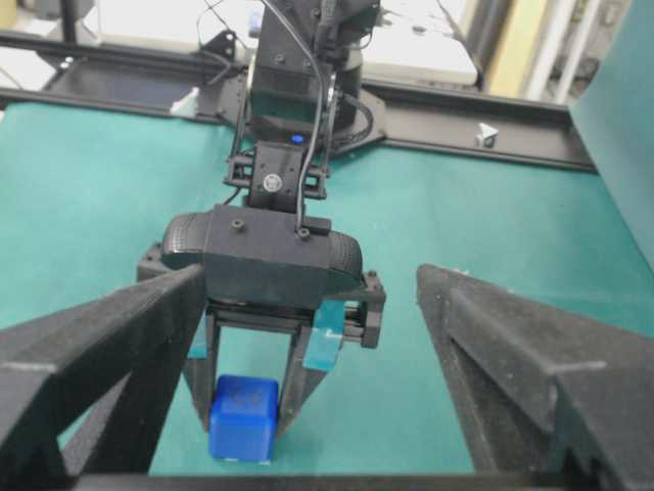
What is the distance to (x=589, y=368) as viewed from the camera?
88 millimetres

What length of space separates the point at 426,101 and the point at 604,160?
22.7 cm

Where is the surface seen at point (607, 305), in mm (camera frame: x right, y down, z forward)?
(256, 45, 598)

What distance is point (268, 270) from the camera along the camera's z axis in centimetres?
27.8

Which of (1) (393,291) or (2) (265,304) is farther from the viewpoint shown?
(1) (393,291)

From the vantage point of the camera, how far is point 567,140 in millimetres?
844

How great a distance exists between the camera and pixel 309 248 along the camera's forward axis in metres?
0.283

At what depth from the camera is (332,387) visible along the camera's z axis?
48.1 cm

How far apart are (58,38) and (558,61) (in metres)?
1.687

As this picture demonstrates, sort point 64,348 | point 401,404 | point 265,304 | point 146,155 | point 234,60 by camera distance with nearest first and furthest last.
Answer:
1. point 64,348
2. point 265,304
3. point 401,404
4. point 146,155
5. point 234,60

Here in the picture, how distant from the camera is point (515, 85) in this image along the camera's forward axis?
6.678 feet

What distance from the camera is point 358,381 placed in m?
0.490

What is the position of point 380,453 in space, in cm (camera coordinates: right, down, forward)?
(3.9, 13.2, 44.4)

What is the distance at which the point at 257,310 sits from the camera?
33.1 centimetres

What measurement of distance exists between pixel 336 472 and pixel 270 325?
141 millimetres

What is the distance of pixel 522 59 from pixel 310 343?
73.85 inches

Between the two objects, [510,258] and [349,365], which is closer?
[349,365]

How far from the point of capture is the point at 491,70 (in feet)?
6.700

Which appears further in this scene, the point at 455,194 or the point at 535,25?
the point at 535,25

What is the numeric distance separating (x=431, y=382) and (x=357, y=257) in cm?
22.3

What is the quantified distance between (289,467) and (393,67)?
2.423 ft

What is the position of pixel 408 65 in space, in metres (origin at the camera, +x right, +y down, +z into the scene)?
(0.132, -0.289, 1.018)

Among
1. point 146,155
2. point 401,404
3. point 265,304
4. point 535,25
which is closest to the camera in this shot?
point 265,304
